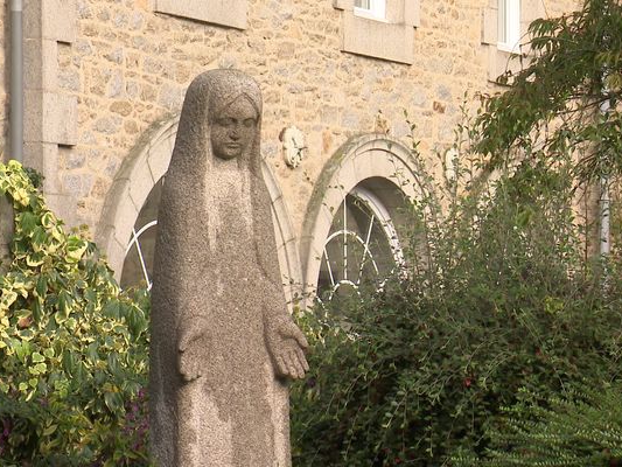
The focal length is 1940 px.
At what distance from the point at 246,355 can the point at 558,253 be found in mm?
2509

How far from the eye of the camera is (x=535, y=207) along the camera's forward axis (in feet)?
32.4

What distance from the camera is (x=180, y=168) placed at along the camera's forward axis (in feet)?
23.5

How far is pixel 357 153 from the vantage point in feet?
53.2

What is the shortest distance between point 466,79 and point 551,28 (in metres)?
5.04

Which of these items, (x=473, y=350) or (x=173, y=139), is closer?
(x=473, y=350)

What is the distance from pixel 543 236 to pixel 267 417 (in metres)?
2.47

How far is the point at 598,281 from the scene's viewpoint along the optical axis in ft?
29.9

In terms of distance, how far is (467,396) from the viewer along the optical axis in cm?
870

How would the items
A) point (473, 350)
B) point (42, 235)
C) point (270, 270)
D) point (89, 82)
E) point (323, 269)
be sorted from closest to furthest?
point (270, 270)
point (473, 350)
point (42, 235)
point (89, 82)
point (323, 269)

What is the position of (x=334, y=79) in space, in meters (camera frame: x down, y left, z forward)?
(-1.26, -0.19, 15.90)

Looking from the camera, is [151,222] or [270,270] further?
[151,222]

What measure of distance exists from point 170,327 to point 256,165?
74 centimetres

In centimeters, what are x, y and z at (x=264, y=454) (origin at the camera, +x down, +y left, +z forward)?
(83, 17, 726)

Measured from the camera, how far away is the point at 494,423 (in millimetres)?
8729

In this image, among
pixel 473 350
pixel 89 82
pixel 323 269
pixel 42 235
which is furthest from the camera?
pixel 323 269

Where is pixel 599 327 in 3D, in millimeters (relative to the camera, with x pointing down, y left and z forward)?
(426, -1306, 8803)

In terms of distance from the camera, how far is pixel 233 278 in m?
7.16

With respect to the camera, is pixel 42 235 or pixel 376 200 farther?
pixel 376 200

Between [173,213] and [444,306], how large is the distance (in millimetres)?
2275

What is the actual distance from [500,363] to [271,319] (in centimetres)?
179

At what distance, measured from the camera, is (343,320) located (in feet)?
31.1

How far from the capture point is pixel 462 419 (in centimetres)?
883
